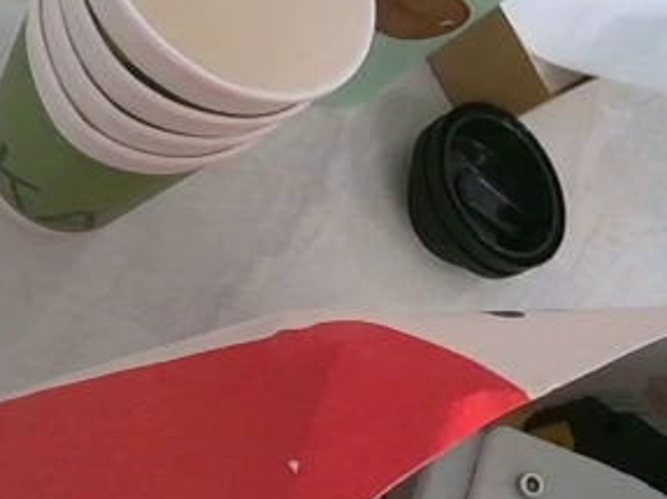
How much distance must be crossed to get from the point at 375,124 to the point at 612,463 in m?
0.29

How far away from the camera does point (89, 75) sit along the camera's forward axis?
0.797 feet

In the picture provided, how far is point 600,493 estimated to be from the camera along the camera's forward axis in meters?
0.20

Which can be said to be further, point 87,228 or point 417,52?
point 417,52

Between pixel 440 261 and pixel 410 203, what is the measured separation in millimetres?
35

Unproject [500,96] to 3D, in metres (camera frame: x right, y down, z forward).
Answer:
(0.088, -0.081, 0.494)

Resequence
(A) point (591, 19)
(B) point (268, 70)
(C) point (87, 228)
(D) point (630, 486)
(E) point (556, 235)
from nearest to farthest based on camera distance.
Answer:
(D) point (630, 486)
(B) point (268, 70)
(C) point (87, 228)
(E) point (556, 235)
(A) point (591, 19)

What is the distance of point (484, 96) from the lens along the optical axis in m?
0.50

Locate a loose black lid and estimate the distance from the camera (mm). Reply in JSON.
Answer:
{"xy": [486, 189], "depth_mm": 483}

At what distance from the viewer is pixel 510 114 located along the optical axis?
48.8 centimetres

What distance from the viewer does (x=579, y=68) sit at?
503mm

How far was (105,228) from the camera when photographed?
0.37m

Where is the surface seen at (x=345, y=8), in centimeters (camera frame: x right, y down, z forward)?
(0.3, -7.1, 27.2)

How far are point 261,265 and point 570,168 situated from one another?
0.781 feet

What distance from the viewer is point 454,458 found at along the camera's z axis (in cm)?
20.1

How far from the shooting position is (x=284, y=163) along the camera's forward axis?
0.43 m

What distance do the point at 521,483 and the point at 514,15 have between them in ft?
1.12
